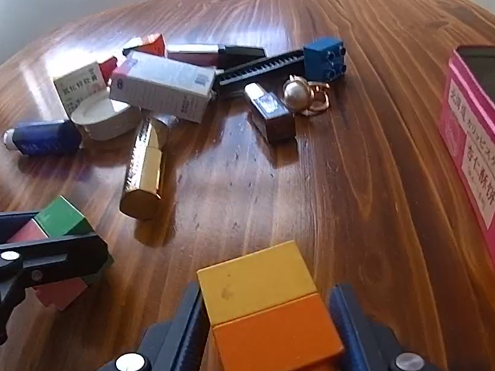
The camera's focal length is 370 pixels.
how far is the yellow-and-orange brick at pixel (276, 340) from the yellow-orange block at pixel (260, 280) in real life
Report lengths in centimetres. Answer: The yellow-orange block at pixel (260, 280) and the yellow-and-orange brick at pixel (276, 340) are 2 centimetres apart.
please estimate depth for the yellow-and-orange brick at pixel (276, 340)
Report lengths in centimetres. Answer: The z-distance from the camera to the yellow-and-orange brick at pixel (276, 340) is 9 centimetres.
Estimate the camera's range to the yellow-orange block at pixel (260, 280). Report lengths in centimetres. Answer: The yellow-orange block at pixel (260, 280) has a depth from the camera of 10 centimetres.
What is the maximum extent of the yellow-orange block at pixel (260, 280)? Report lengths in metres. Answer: End to end, the yellow-orange block at pixel (260, 280) spans about 0.03 metres.
